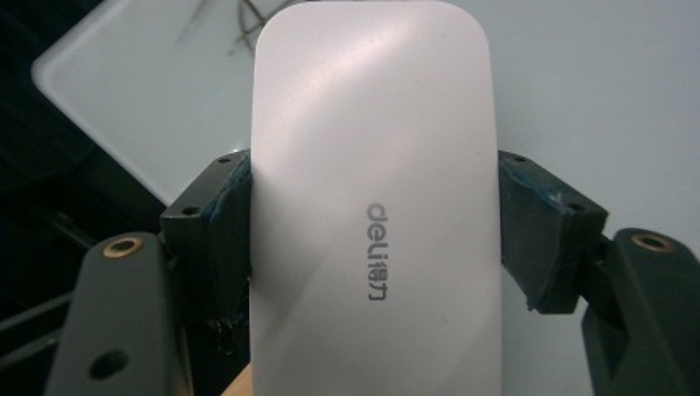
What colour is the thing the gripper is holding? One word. White
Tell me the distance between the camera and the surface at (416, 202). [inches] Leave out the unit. 3.9
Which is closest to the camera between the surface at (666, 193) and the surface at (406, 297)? surface at (406, 297)
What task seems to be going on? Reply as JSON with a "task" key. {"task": "holding a white rounded object over a pale board with dark marks, possibly to wipe it"}
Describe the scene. Two dark gripper jaws hold a white, rounded rectangular object with grey "deli 得力" lettering on it. Behind it is a pale, smooth board with a rounded corner and some dark scribbles near the top. The area at the left beyond the board is dark.
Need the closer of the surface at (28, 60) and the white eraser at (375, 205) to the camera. white eraser at (375, 205)
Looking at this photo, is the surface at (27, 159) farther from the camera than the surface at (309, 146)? Yes
